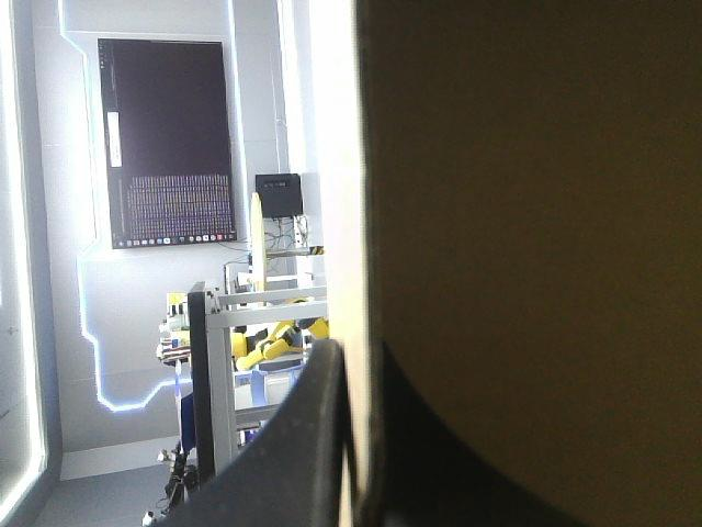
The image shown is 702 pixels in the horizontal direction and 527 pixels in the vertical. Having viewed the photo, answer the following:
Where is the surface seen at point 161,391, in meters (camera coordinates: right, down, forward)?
(-1.459, 1.227, 4.317)

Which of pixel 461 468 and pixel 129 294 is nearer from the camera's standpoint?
pixel 461 468

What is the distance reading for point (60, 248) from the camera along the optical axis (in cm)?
404.7

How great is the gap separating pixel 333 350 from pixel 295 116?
13.259 feet

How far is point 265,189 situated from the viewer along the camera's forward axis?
12.630ft

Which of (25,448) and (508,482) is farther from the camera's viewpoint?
(25,448)

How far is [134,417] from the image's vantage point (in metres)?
4.307

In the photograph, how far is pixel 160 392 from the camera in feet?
14.163

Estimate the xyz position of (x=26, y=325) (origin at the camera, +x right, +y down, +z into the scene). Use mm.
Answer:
(-2238, 625, 3841)

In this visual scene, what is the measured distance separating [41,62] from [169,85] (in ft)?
2.856

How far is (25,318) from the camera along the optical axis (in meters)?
3.834

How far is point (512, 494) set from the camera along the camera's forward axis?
0.063 meters

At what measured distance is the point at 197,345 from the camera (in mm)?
1378

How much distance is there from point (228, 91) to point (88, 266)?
168.5 cm

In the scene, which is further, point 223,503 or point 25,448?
point 25,448

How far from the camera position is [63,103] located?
3933 mm

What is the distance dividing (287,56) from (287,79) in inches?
6.49
